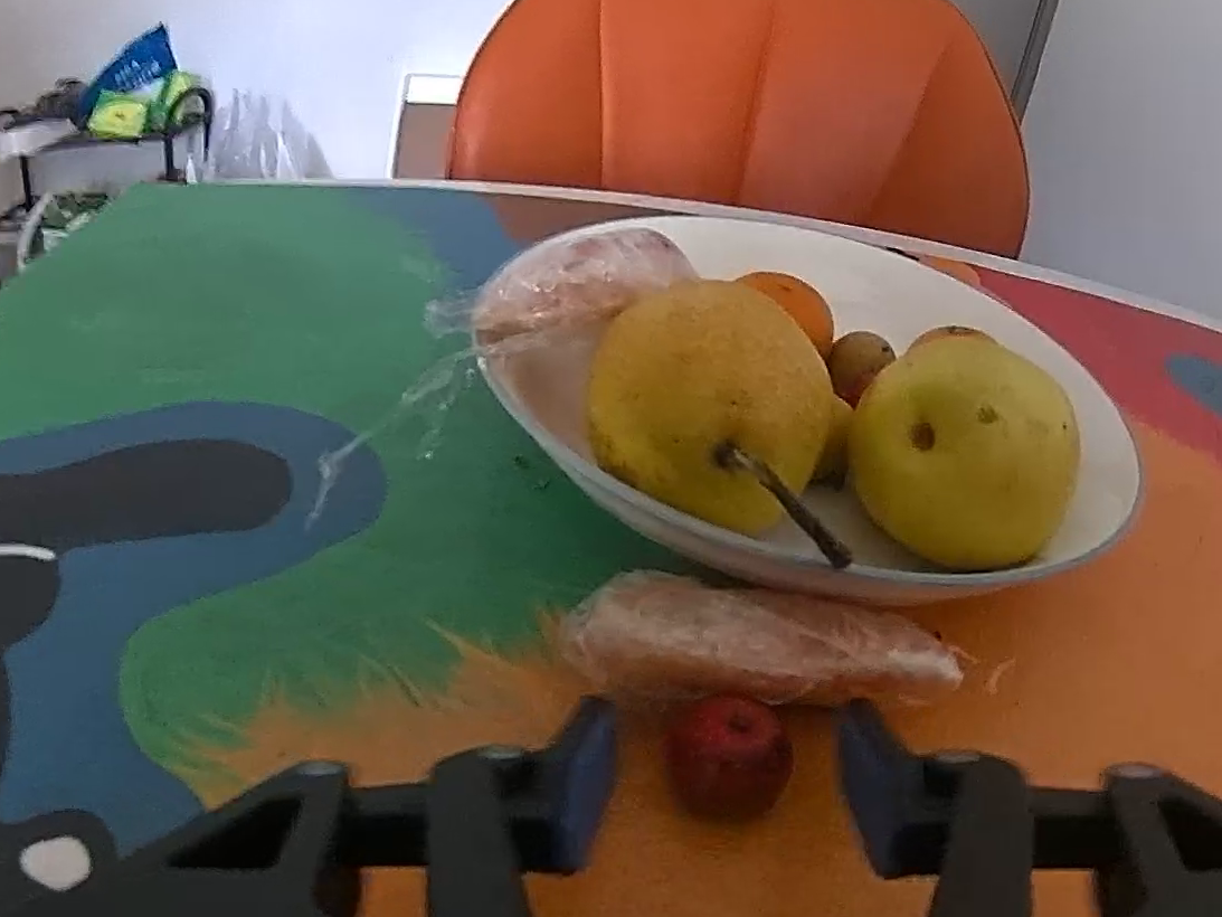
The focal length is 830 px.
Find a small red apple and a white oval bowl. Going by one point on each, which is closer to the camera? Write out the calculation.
Small red apple: pixel (728, 754), depth: about 15.0 cm
White oval bowl: pixel (1098, 489), depth: about 22.4 cm
Compare the depths: 15.0 < 22.4
Closer to the camera: small red apple
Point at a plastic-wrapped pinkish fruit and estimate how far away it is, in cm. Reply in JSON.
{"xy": [572, 286], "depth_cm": 19.6}
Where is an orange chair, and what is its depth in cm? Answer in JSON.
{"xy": [741, 87], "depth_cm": 64.0}
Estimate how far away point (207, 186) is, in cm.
37.1
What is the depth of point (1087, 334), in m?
0.421
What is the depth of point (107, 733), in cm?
13.6
